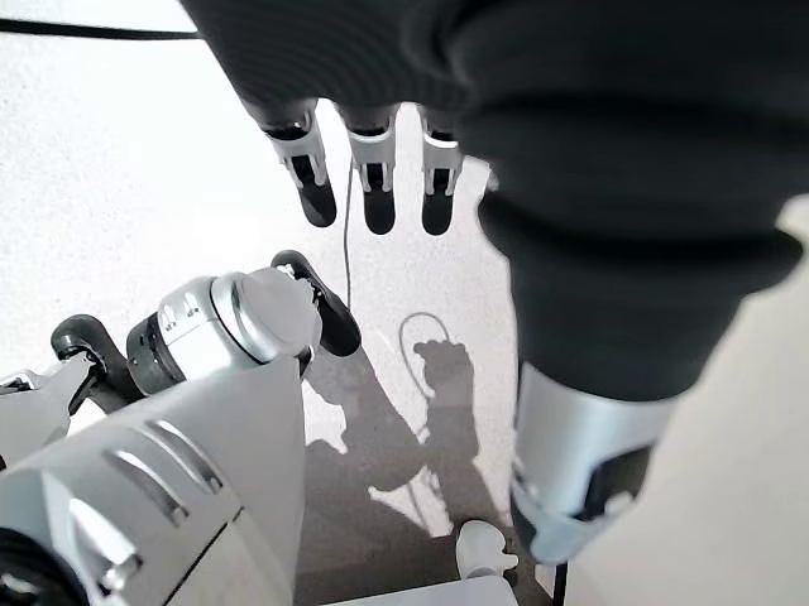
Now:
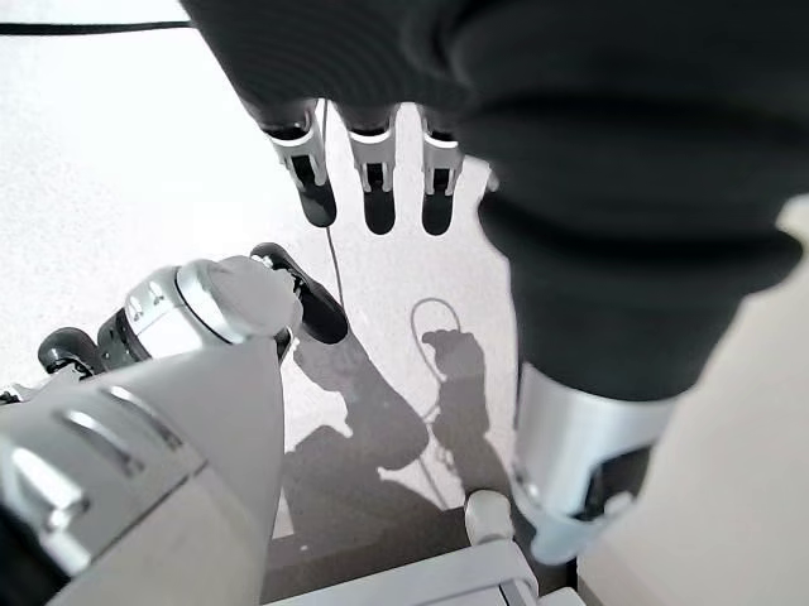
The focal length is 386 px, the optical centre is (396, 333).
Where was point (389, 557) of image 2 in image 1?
[374, 580]
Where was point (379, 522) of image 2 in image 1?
[368, 542]
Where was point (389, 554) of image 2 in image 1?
[374, 577]
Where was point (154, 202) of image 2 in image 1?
[184, 201]
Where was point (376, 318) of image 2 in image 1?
[387, 336]
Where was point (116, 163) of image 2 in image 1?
[152, 159]
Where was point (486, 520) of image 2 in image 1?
[476, 553]
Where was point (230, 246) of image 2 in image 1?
[253, 251]
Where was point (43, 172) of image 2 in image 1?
[79, 160]
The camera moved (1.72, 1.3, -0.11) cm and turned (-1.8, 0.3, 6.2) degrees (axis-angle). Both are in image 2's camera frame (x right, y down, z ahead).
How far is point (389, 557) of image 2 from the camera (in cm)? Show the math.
Same point in image 1: (374, 580)
Lens distortion: small
With the camera's turn undone = (374, 580) rotated by (1.8, -0.3, -6.2) degrees = (398, 564)
Disparity in x = 398 - 389 = 9 px, too small to triangulate
Depth by eye: about 79.8 cm
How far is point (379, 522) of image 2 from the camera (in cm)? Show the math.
Same point in image 1: (368, 542)
Lens distortion: small
With the camera's turn undone = (368, 542) rotated by (1.8, -0.3, -6.2) degrees = (388, 529)
Disparity in x = 388 - 379 = 9 px, too small to triangulate
Depth by eye: about 78.2 cm
